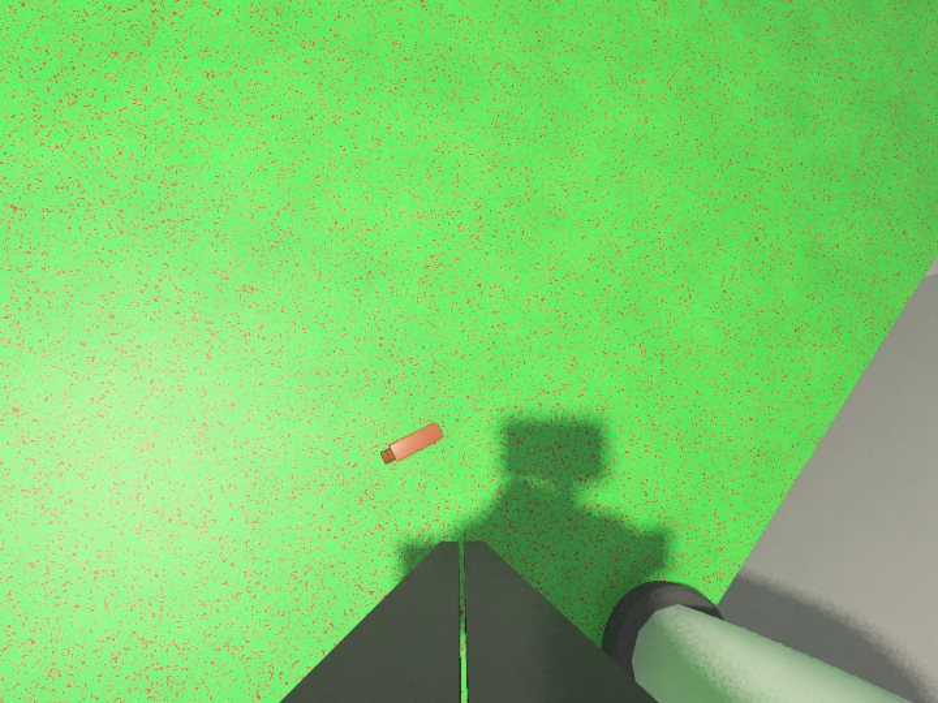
gripper-frame in-plane fingertip move to the spot at <794, 677>:
6 inches to the right, then 5 inches down
hand move to the spot at <352, 126>:
3 inches to the left, then 7 inches up, then 12 inches forward
end effector lateral offset to the plug at <412, 443>:
1 inch to the left
forward reach from the gripper tips to the plug at <412, 443>:
10 inches
the spot at <437, 400> depth from viewpoint:
15 inches
the spot at <437, 400> lateral side vs the fingertips:
left
remaining fingertip advance to the spot at <794, 677>:
5 inches
